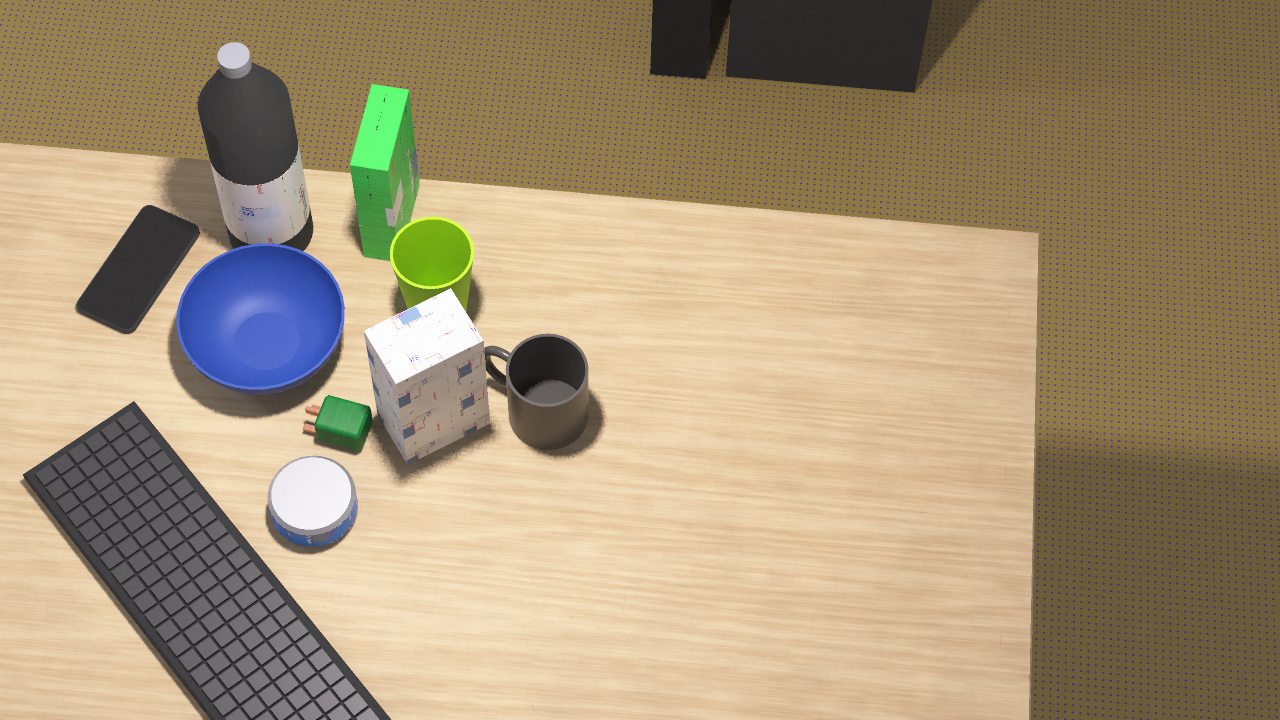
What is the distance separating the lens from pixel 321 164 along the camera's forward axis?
370.4 centimetres

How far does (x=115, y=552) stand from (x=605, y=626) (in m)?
0.476

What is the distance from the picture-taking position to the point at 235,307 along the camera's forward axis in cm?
257.4

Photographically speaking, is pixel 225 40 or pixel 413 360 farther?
pixel 225 40

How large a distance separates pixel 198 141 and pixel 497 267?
1.238 m

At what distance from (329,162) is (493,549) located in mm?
1369

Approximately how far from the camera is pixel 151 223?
261.9 cm

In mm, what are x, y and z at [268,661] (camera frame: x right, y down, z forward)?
(-350, 284, 2386)

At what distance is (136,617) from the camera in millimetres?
2405

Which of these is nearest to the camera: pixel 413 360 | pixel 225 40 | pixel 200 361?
pixel 413 360

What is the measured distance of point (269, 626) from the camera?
2400mm

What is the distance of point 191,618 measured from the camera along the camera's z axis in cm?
240.2

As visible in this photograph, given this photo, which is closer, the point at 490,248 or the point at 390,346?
the point at 390,346

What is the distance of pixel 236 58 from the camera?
235.2 centimetres

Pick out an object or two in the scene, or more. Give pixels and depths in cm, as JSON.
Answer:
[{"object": "plug", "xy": [340, 422], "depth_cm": 248.4}, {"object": "mug", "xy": [544, 389], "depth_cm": 254.0}]

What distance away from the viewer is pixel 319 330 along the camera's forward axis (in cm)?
255.9

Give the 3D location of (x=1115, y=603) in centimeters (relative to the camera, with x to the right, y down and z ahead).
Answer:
(63.7, 32.6, 339.5)

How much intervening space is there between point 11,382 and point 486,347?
483 mm
